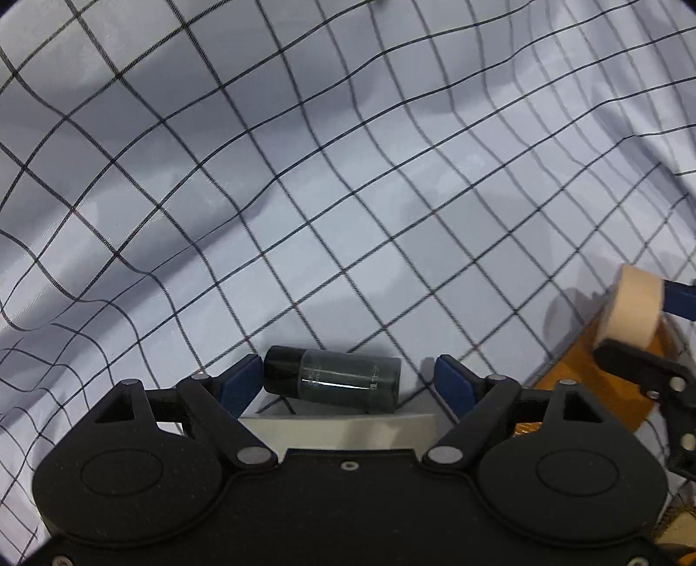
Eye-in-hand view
the spot at 218,104 camera distance (cm): 15.2
d(the spot at 226,397, the spot at 168,342) (cm): 10.1
viewer distance to the spot at 226,397 (cm): 10.6
the spot at 175,325 / the spot at 623,257 distance (cm): 29.7
the spot at 623,257 depth from viewpoint (cm): 15.9
